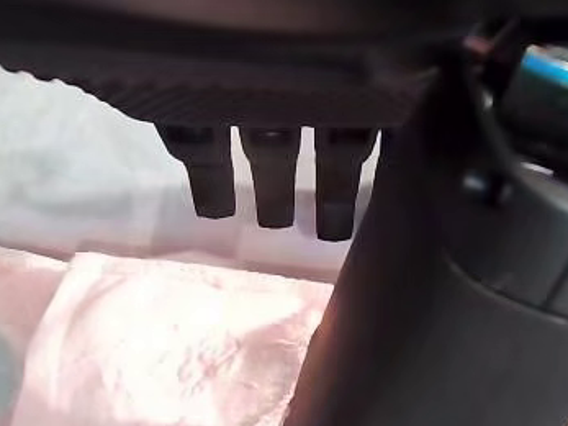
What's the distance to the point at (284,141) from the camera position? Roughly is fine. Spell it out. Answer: one hundred twenty-eight millimetres
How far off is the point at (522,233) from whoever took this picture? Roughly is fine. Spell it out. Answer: forty-six millimetres
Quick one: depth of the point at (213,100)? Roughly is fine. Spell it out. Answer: seventy-six millimetres
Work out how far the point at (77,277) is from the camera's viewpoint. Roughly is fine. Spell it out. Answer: two hundred millimetres
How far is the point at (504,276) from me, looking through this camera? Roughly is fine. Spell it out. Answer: forty-eight millimetres
